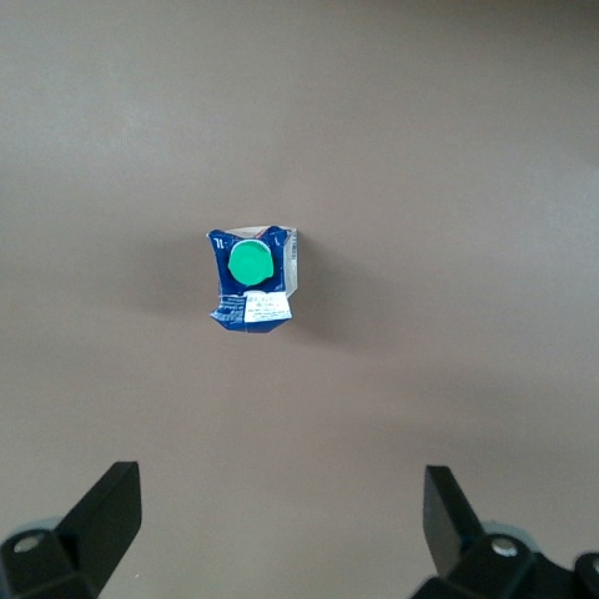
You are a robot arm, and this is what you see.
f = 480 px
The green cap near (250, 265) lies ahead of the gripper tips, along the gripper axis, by 20.5 cm.
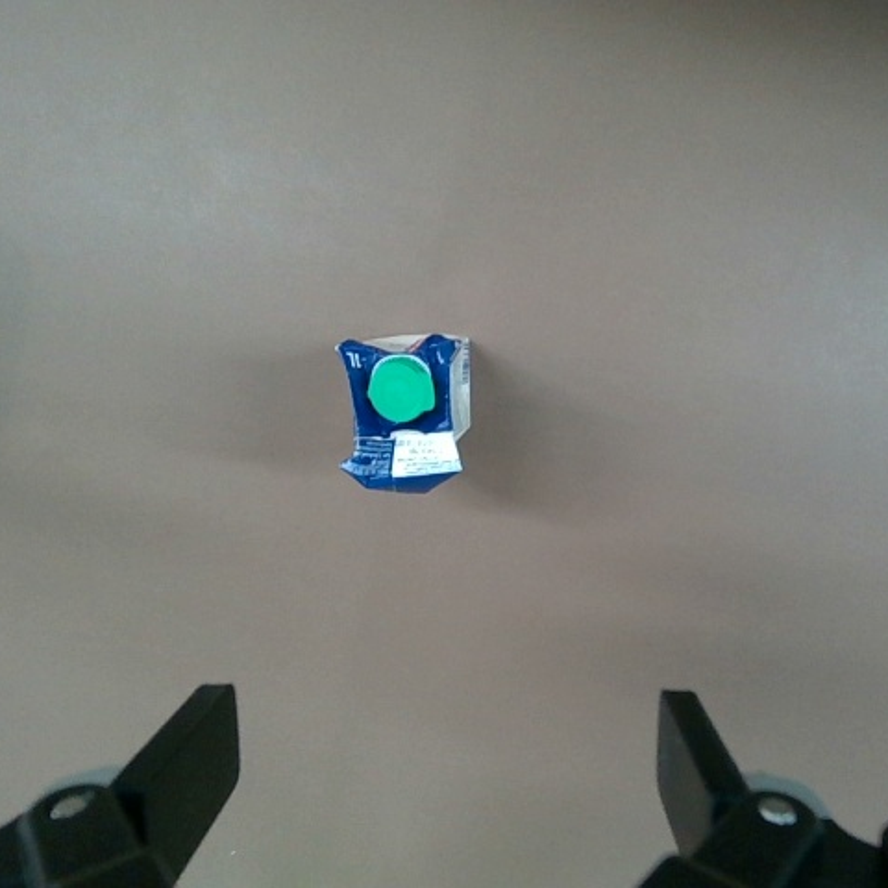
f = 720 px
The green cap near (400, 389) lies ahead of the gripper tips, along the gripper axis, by 20.4 cm.
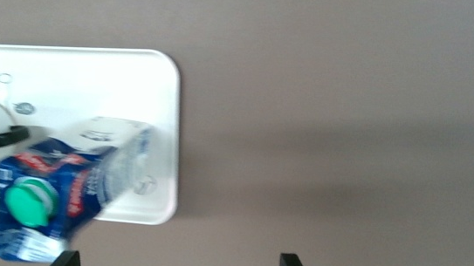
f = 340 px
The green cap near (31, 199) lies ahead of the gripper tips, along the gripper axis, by 7.4 cm.
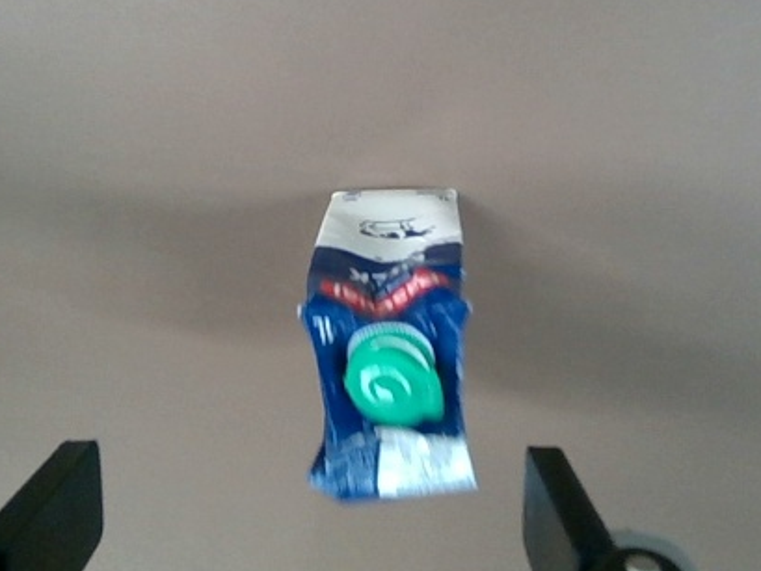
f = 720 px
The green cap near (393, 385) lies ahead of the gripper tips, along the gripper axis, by 8.6 cm.
